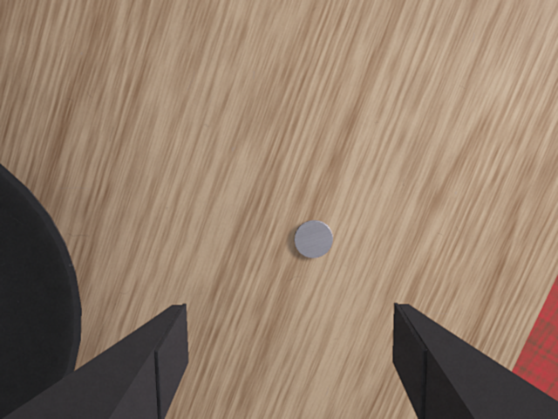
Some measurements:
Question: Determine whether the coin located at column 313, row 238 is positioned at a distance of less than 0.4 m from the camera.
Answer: yep

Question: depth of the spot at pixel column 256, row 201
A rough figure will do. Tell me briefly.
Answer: About 0.24 m from the camera.

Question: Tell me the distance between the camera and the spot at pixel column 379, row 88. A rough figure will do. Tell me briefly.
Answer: 0.23 m, roughly.

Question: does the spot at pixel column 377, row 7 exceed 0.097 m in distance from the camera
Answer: yep

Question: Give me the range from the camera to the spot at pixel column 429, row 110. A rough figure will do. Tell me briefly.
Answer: It's 0.23 m away.

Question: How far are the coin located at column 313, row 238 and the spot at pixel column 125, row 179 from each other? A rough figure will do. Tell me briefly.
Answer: That's roughly 0.09 m.

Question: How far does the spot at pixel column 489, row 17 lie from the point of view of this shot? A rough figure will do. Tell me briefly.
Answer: Somewhere near 0.23 m.

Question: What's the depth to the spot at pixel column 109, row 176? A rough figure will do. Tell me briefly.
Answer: 0.23 m from the camera.

